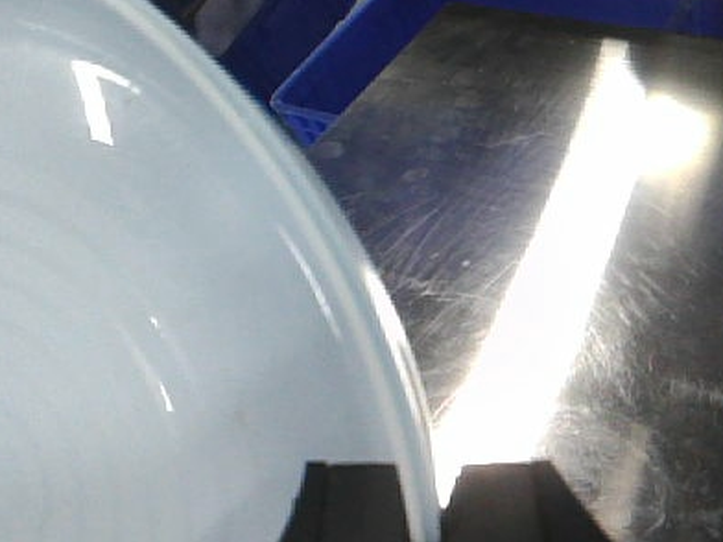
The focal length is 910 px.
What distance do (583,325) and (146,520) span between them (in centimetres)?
35.5

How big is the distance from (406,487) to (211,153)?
0.054 m

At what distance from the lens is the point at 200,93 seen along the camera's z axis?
12.4 centimetres

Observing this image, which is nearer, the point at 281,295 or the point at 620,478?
the point at 281,295

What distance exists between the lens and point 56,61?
0.137 metres

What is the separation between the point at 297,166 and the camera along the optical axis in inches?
4.53

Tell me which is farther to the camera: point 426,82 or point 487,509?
point 426,82

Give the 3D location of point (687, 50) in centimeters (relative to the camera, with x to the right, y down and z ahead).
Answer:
(22.0, -15.0, 61.1)

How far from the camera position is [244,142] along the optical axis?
120 millimetres

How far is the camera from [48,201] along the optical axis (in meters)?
0.148

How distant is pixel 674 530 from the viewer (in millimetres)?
377

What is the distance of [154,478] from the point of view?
5.94 inches

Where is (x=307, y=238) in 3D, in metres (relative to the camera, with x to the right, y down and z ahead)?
(-0.007, -0.004, 0.118)

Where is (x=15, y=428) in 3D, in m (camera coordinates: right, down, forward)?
(-0.058, 0.027, 0.159)

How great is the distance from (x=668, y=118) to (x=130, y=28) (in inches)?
19.82

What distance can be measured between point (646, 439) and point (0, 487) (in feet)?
1.046

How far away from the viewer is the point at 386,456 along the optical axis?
109mm

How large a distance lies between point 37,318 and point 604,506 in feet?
0.991

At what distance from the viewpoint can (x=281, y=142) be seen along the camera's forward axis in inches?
4.57

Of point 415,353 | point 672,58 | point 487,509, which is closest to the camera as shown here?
point 487,509

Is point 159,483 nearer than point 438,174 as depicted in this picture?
Yes

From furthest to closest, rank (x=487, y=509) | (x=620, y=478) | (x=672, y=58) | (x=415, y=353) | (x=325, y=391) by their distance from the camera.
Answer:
(x=672, y=58) → (x=415, y=353) → (x=620, y=478) → (x=325, y=391) → (x=487, y=509)

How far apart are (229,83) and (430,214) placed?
45.1cm
